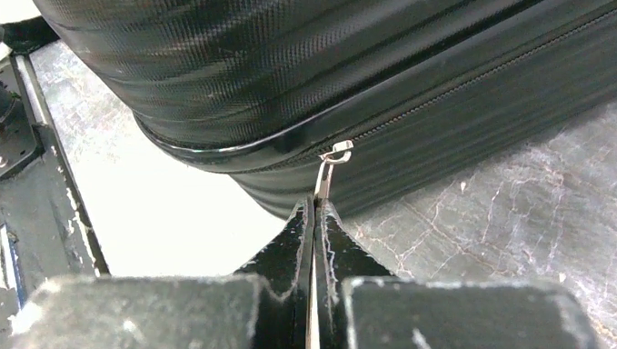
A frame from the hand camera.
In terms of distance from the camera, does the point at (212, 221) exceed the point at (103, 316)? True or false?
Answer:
true
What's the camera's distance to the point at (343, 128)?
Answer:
0.153 m
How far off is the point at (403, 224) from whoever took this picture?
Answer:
0.246 m
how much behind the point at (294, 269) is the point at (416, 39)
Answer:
0.050 m
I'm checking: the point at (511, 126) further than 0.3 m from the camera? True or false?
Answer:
false
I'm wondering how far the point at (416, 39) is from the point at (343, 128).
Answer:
0.042 m
